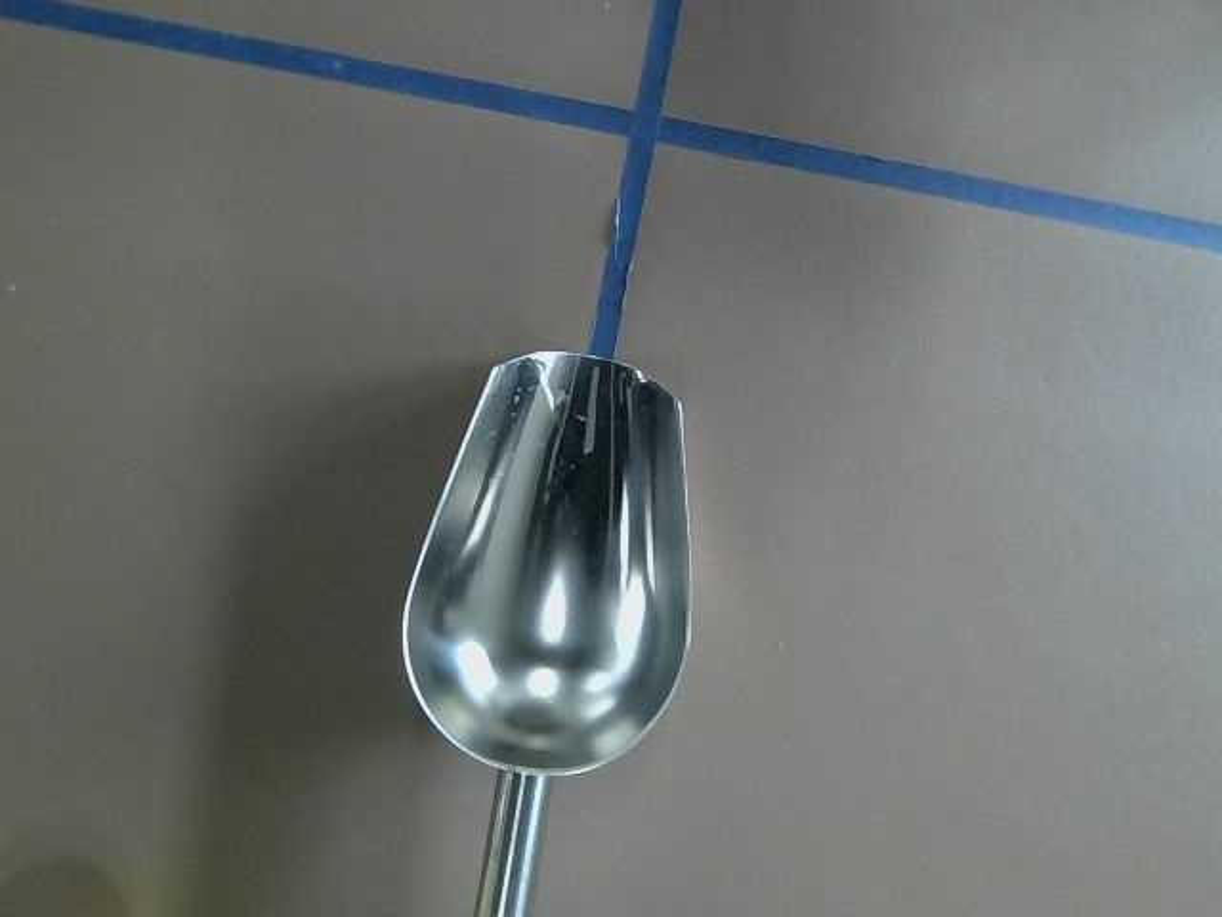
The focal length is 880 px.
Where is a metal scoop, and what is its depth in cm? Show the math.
Location: (545, 621)
Endpoints: (405, 635), (688, 635)
Size in pixels = 688 - 405 = 283 px
Physical size ≈ 9.8 cm
Depth = focal length · physical size / size in pixels = 880 · 9.8 / 283 = 30.5 cm
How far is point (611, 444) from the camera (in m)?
0.324
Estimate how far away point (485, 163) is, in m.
0.338
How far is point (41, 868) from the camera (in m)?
0.344
